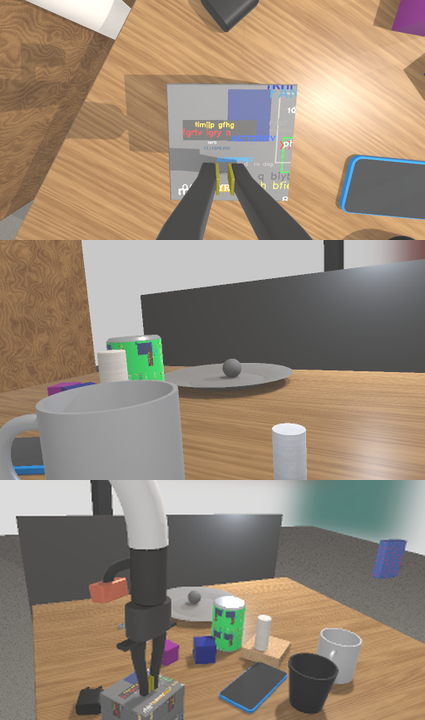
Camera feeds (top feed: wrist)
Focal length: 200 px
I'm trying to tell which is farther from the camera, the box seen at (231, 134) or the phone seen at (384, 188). the phone
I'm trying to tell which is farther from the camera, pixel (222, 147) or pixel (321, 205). pixel (321, 205)
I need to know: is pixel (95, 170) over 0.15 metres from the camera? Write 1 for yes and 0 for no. 1
